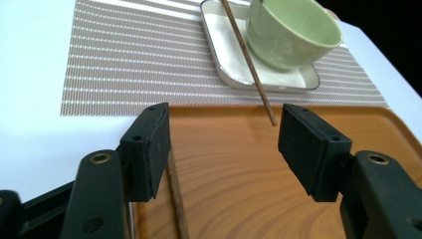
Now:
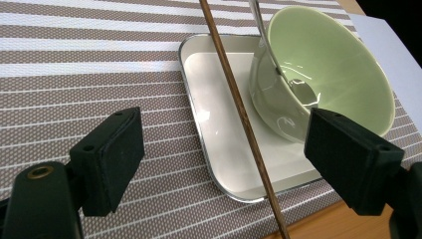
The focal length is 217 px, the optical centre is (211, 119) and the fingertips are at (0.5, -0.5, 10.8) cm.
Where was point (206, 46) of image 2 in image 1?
[218, 9]
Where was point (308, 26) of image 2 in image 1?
out of view
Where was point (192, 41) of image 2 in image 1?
[209, 3]
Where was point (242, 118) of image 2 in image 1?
[243, 49]
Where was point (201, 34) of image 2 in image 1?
[215, 0]
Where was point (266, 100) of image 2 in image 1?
[260, 36]
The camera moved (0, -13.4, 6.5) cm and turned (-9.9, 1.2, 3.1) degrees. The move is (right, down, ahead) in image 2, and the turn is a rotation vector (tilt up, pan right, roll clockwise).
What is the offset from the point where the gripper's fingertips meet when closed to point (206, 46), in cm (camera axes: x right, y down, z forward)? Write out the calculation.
Match in image 1: (218, 9)
Lens distortion: small
With the camera's turn undone = (218, 9) rotated by (9.9, -1.2, -3.1) degrees = (206, -43)
Disparity in y = -43 - 46 = -89 px
Pixels from centre = -43 - 119 = -162 px
Depth = (focal length * move down - pixels from centre * move ahead) / disparity = (217 * (-13.4) - (-162) * 6.5) / (-89) = (-2907.8 - (-1053)) / (-89) = -1854.8 / (-89) = 20.8 cm
Right of the camera = (x - centre x) * depth / focal length = (206 - 211) * 20.8 / 217 = -0.5 cm
Down from the camera = (y - centre y) * depth / focal length = (46 - 119) * 20.8 / 217 = -7.0 cm
From the fingertips = (right, down, depth) - fingertips = (-0.5, -7.0, 20.8) - (0.5, -0.5, 10.8) = (-1.0, -6.5, 10.0) cm
Between the fingers? no
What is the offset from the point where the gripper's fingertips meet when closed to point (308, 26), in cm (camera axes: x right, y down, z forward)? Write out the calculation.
Match in image 1: out of view, so can't triangulate
Depth ~ 19.6 cm
Right of the camera = (x - centre x) * depth / focal length = (308 - 211) * 19.6 / 217 = 8.8 cm
Down from the camera = (y - centre y) * depth / focal length = (26 - 119) * 19.6 / 217 = -8.4 cm
From the fingertips = (right, down, depth) - fingertips = (8.8, -8.4, 19.6) - (0.5, -0.5, 10.8) = (8.3, -7.9, 8.8) cm
Between the fingers? no
